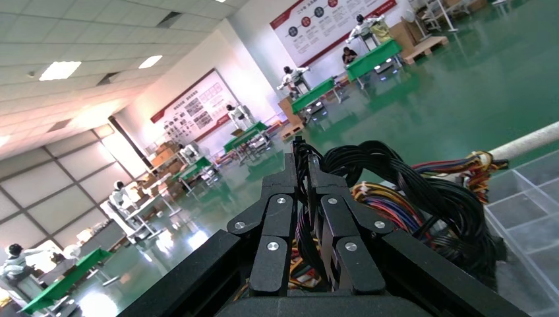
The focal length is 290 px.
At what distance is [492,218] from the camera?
434 millimetres

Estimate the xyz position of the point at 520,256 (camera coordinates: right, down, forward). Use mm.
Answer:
(322, 129, 385)

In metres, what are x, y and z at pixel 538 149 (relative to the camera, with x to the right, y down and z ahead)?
(0.448, -0.020, 0.498)

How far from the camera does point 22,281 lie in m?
5.338

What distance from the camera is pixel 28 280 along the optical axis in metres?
5.391

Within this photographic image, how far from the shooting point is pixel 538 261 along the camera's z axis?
0.373 meters

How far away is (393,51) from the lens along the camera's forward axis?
6708 millimetres

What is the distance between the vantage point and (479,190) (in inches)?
16.92

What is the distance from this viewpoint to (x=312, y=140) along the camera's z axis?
6157 mm

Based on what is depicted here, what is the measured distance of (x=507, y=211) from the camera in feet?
1.488

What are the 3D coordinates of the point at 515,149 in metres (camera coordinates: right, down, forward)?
(0.400, -0.020, 0.487)

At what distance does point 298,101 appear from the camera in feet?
25.642
